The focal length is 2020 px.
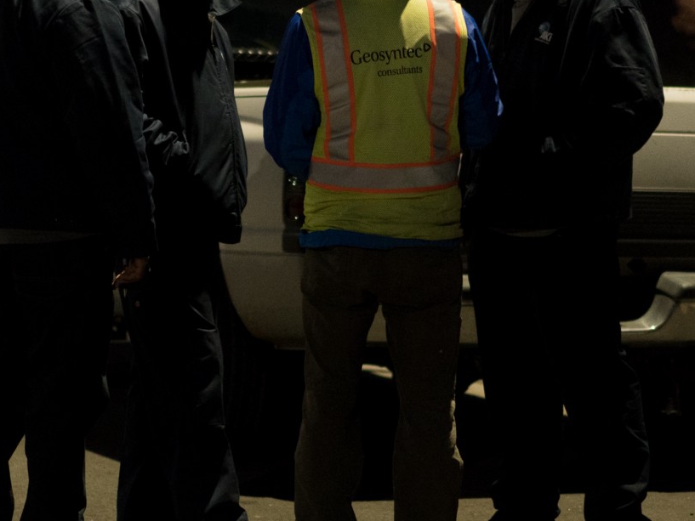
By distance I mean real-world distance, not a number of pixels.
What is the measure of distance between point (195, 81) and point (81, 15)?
0.61 meters

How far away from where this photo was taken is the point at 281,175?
267 inches

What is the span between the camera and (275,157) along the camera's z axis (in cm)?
534

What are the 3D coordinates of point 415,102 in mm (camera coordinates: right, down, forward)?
(177, -412, 5234)

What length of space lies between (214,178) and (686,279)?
1.95 m

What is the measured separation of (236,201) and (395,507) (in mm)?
1010

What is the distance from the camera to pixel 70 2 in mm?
5147

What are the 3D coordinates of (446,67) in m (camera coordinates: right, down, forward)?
(0.26, -0.50, 5.25)

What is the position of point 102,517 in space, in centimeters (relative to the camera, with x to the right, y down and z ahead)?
(-80, 84, 662)

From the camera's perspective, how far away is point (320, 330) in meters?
5.36

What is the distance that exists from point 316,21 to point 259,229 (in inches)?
67.6

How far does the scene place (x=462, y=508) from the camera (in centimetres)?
682

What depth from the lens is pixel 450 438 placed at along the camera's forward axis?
5373 mm

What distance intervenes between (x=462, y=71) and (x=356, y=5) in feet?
1.08

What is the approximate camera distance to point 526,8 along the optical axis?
19.0 ft

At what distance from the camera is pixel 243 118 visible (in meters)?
7.12

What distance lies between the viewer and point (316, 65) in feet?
17.2
